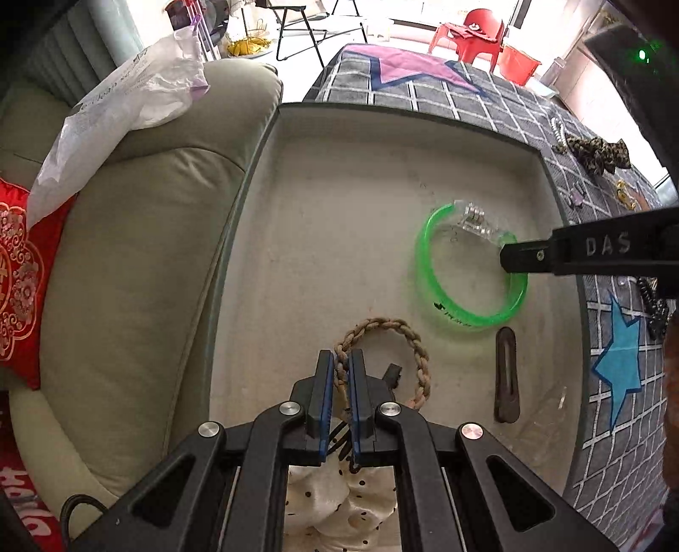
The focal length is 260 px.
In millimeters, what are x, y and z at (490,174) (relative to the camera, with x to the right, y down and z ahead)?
(117, -91, 168)

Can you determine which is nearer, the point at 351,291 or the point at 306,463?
the point at 306,463

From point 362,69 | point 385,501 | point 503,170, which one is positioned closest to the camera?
point 385,501

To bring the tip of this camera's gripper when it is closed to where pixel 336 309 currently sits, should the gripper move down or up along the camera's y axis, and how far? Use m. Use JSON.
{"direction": "up", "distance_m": 0.024}

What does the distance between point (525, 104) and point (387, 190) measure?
0.305m

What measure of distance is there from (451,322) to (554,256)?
69 millimetres

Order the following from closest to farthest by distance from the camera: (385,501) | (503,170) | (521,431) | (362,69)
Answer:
1. (385,501)
2. (521,431)
3. (503,170)
4. (362,69)

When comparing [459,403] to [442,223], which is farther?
[442,223]

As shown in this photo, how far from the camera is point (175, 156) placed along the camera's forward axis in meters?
0.279

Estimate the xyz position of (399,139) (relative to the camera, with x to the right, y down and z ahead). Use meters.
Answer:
(0.041, -0.109, 0.164)

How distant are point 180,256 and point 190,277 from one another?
0.032m

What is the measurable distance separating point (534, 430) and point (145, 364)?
0.391 metres

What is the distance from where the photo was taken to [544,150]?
0.194m

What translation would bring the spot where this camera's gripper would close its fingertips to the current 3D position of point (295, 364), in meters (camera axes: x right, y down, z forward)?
(-0.024, 0.004, 0.002)

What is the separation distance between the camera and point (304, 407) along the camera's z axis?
76 mm

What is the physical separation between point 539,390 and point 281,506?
0.548 feet

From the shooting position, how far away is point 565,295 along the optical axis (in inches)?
5.72

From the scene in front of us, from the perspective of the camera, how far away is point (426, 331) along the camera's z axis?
138mm

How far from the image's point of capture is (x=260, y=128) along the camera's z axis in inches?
13.45

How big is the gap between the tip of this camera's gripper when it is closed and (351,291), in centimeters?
3.7

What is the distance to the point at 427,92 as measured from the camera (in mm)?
210

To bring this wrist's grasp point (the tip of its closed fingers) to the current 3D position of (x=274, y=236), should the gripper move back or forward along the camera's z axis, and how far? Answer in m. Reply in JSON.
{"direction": "forward", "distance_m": 0.023}

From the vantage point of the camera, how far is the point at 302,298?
0.143 meters

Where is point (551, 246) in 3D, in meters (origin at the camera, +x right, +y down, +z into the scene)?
(0.105, -0.022, 0.099)

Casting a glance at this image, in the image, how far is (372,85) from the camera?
210 mm

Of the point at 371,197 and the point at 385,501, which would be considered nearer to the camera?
the point at 385,501

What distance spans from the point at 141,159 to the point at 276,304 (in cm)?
37.9
